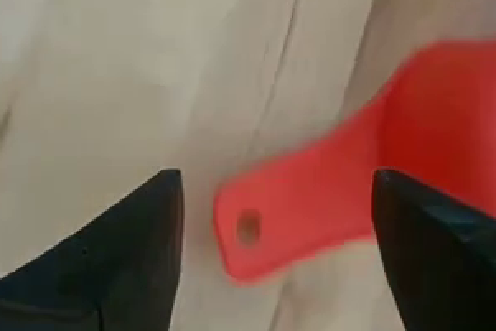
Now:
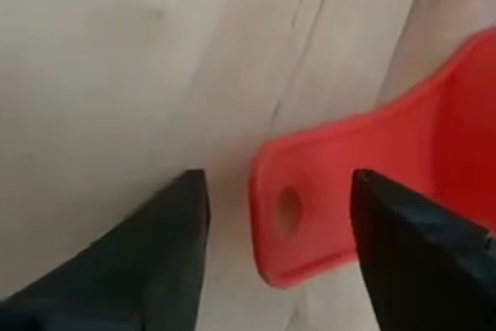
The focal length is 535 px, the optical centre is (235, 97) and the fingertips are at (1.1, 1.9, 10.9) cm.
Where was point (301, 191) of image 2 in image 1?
[260, 212]
